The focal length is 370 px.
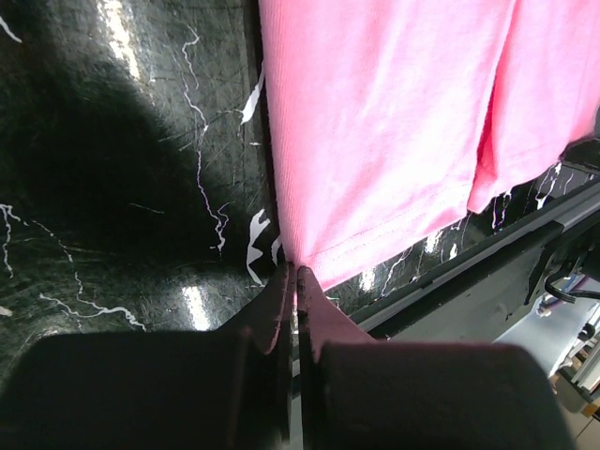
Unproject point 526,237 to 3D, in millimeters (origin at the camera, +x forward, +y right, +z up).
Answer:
(317, 197, -8)

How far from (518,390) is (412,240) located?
158mm

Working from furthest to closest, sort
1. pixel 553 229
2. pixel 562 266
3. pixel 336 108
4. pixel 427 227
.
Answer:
pixel 562 266, pixel 553 229, pixel 427 227, pixel 336 108

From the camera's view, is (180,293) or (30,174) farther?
(180,293)

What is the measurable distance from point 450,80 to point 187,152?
0.364 ft

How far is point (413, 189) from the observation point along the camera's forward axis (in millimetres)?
168

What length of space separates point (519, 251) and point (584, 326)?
0.59m

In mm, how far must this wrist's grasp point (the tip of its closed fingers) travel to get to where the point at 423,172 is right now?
75

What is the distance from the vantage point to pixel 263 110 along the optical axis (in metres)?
0.11

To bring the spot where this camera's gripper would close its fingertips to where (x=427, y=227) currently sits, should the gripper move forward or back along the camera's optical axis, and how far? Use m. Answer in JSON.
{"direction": "forward", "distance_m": 0.036}

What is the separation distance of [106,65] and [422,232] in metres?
0.15

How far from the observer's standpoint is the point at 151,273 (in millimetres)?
117

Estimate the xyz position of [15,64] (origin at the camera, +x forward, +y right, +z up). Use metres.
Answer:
(0.076, -0.060, 0.034)

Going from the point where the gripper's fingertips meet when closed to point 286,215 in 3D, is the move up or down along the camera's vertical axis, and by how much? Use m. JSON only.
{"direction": "up", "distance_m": 0.024}

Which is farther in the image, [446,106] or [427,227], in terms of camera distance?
[427,227]

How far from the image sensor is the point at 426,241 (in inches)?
8.10

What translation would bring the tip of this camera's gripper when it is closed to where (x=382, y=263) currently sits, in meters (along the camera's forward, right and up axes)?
(0.043, 0.045, 0.001)

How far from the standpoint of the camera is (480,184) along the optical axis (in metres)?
0.20

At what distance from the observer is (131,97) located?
0.09 metres

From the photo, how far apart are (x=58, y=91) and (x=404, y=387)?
93mm

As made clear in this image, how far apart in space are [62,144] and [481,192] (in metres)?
0.19

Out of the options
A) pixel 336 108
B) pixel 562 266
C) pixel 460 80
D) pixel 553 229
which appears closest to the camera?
pixel 336 108

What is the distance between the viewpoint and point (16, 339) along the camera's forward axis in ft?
0.34

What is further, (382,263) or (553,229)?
(553,229)

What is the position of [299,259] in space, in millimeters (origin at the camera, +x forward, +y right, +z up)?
(145, -1, -12)

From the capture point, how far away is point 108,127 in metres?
0.09

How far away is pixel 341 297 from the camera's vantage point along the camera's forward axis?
0.607 feet
